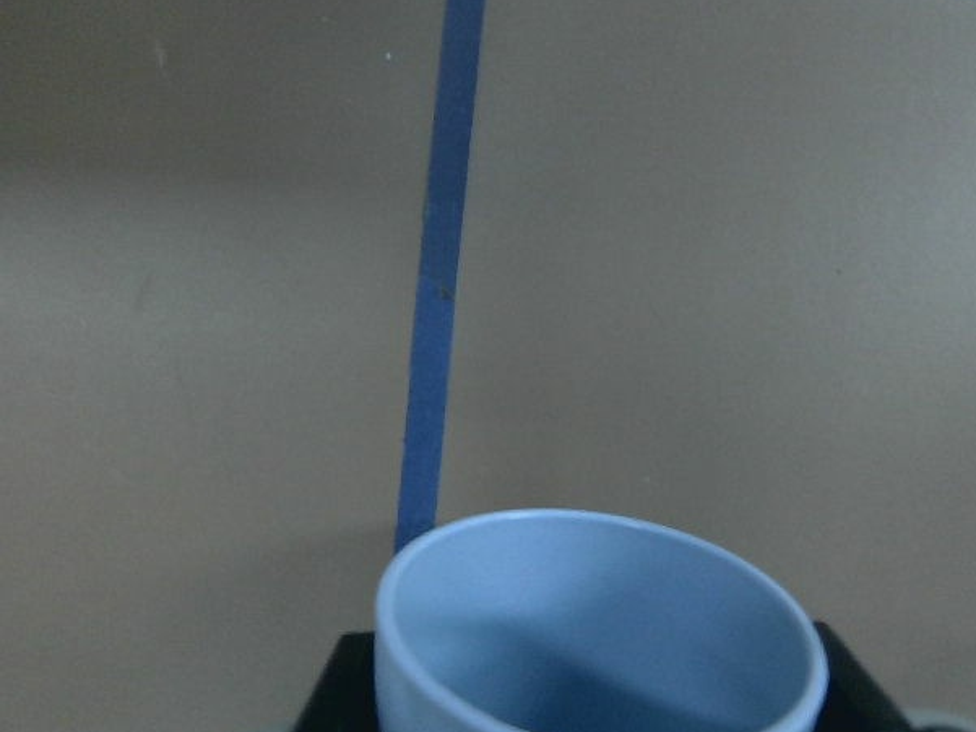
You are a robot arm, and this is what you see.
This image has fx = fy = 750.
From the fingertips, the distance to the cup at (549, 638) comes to 0.7 centimeters.
